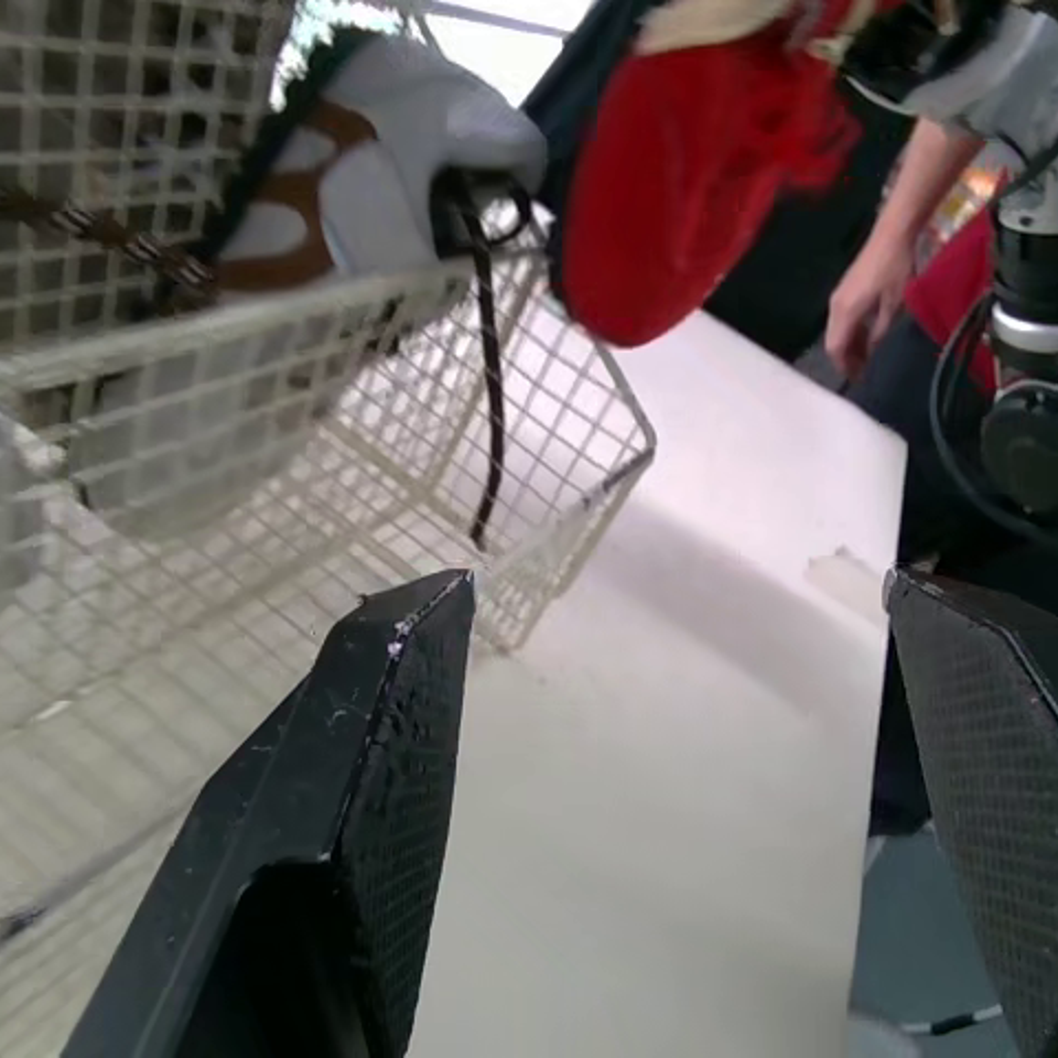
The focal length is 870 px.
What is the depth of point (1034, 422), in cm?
36.8
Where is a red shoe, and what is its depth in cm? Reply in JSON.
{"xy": [702, 133], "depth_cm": 20.2}
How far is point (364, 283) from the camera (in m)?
0.213
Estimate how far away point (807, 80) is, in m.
0.204
